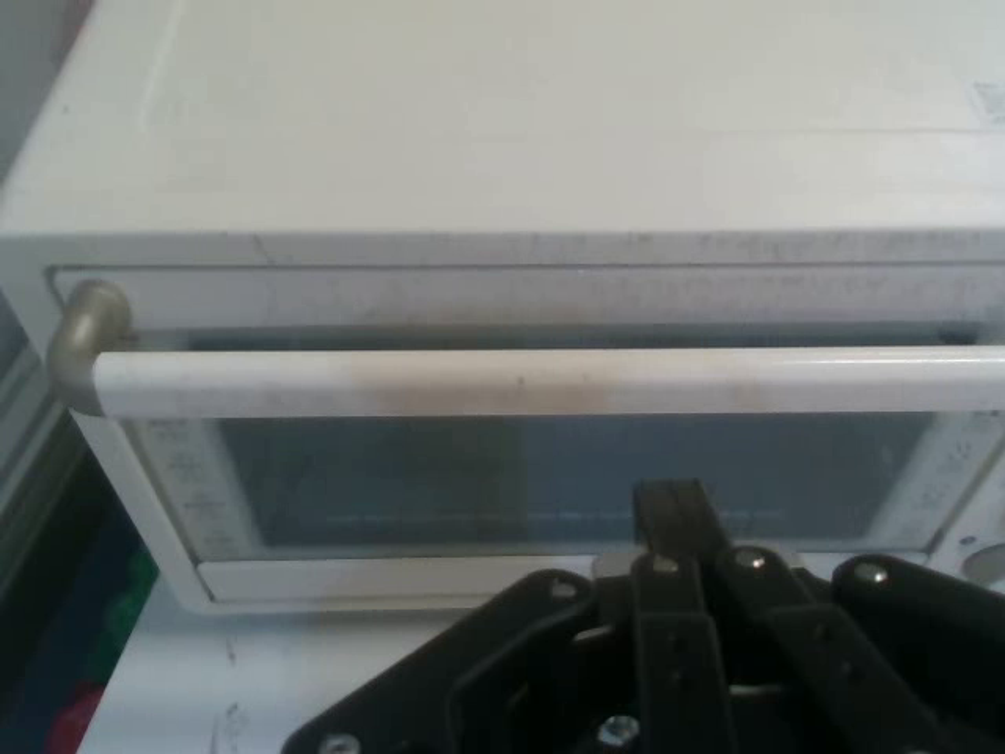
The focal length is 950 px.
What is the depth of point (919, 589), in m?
0.133
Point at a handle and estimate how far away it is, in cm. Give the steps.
Pixel: (536, 382)
Edges: (50, 346), (969, 411)
Size in the image = sqrt((969 - 50)^2 + (411 - 346)^2) = 921 px
Actual size ≈ 31.5 cm
Depth = focal length * actual size / size in the image = 950 * 31.5 / 921 = 32.5 cm
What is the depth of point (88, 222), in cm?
33.1
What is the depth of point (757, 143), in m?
0.367
